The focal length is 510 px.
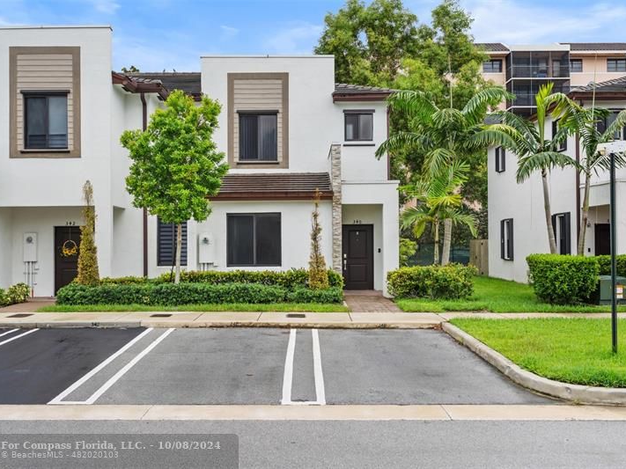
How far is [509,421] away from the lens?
5830mm

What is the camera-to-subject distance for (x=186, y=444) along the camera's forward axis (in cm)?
514

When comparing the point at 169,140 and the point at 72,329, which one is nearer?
the point at 72,329

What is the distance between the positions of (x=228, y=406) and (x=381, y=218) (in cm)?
1150

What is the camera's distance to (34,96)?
15371 millimetres

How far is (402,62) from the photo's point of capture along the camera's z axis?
24574 millimetres

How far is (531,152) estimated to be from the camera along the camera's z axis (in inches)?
597

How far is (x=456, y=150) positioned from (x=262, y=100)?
6.88 meters

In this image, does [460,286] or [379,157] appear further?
[379,157]

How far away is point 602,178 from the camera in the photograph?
1636 centimetres

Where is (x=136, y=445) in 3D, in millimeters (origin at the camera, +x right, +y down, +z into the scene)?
(-1771, 2114, 5112)

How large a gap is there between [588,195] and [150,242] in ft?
43.6

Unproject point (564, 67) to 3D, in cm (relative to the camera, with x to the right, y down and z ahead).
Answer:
(2617, -1740, 5388)

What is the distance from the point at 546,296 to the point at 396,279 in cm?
399

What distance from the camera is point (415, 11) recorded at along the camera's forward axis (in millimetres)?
26653

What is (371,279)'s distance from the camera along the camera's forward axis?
57.3 feet

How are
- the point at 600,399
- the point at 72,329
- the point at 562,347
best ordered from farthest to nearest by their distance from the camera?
the point at 72,329 > the point at 562,347 > the point at 600,399

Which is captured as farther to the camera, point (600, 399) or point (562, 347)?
point (562, 347)

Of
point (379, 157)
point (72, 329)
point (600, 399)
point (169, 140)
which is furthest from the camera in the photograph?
point (379, 157)

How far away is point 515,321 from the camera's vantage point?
11.2 meters

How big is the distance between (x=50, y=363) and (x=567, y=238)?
1579cm

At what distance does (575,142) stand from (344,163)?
24.3 ft

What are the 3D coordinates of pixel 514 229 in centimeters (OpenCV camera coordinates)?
(812, -21, 2084)
